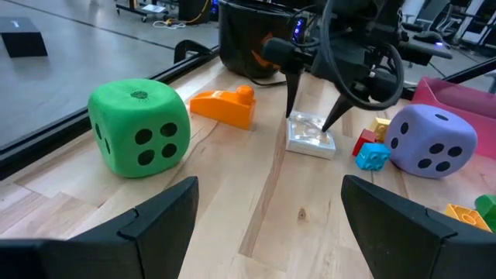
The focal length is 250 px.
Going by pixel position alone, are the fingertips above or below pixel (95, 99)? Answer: Below.
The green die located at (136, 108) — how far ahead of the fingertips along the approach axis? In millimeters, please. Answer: About 124 mm.
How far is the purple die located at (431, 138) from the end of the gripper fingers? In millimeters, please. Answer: About 305 mm.
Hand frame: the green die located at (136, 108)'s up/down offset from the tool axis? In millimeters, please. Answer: Up 7 mm.
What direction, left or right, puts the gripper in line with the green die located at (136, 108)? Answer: Left.
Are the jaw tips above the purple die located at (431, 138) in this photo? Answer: No.
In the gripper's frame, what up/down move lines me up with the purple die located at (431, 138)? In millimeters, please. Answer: Down 49 mm.
